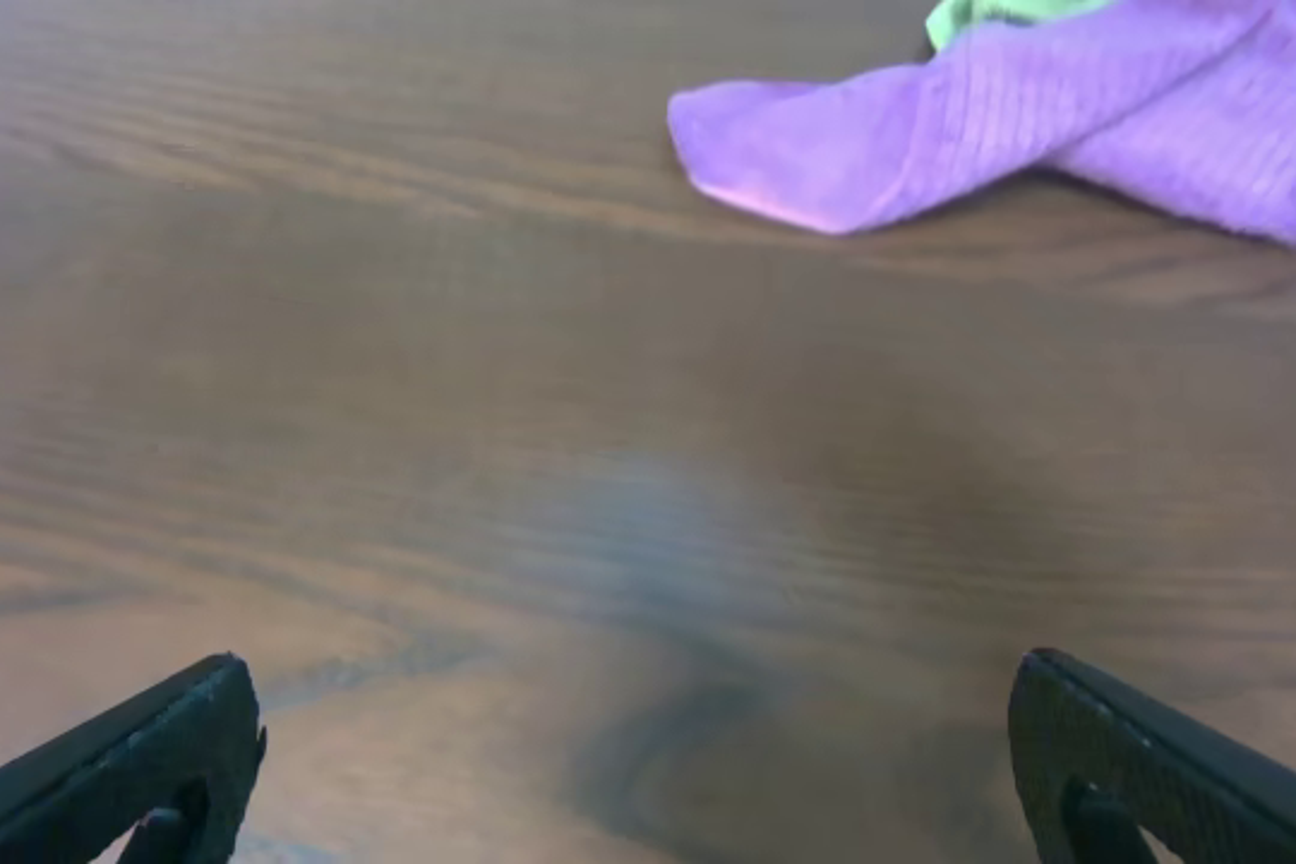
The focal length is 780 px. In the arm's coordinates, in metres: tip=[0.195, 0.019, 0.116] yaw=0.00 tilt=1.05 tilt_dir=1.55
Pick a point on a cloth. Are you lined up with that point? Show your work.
Cloth: at (1170, 97)
Where the gripper would land if it went straight down: (605, 853)
Gap right in the picture ≈ 0.236 m
Gap up in the picture ≈ 0.282 m
Picture right, in the arm's axes = (cos(yaw), sin(yaw)) = (cos(0.00), sin(0.00)) = (1.000, 0.000)
Picture up, in the arm's axes = (-sin(yaw), cos(yaw)) = (0.000, 1.000)
Move = gap right × picture right + gap up × picture up = 0.236 × (1.000, 0.000) + 0.282 × (0.000, 1.000) = (0.236, 0.282) m
New position = tip + move = (0.195, 0.019) + (0.236, 0.282) = (0.431, 0.301) m
Length of the move = √(0.236² + 0.282²) = 0.368 m
Lined up (within 0.02 m)? 0.368 ≥ 0.02, so no
